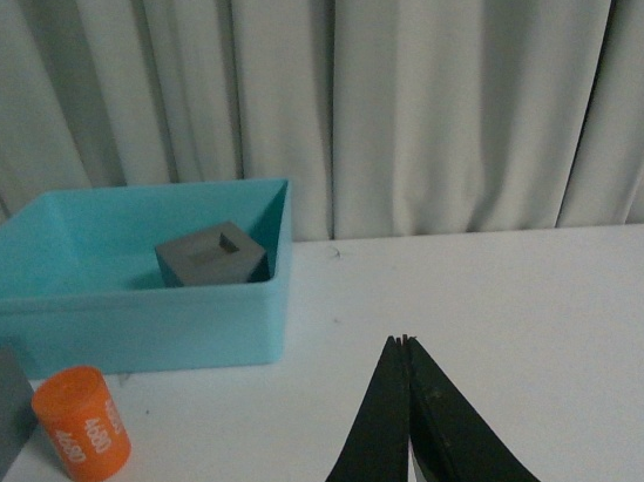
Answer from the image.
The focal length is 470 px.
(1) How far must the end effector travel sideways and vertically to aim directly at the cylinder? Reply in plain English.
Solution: 19.7cm left and 20.8cm down to line up with the cylinder.
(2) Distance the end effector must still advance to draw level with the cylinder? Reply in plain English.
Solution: Still 14.3cm.
